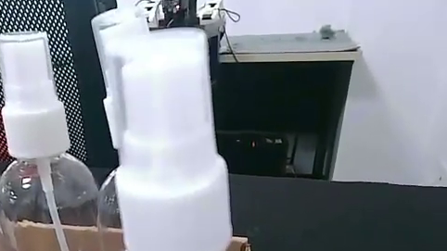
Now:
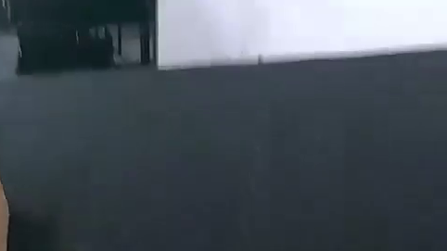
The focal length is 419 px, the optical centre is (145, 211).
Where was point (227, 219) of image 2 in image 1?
out of view
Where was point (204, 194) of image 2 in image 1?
out of view
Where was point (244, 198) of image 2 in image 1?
out of view
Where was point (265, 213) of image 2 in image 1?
out of view
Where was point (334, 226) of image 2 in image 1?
out of view
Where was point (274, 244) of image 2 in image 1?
out of view
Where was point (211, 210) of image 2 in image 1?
out of view
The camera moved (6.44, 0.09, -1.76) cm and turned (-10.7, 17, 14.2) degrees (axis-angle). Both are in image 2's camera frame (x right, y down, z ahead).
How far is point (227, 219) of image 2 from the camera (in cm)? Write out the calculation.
Same point in image 1: out of view, so can't triangulate
Estimated depth ≈ 26.6 cm
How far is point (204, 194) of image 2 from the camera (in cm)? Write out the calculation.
Same point in image 1: out of view, so can't triangulate
Estimated depth ≈ 28.1 cm
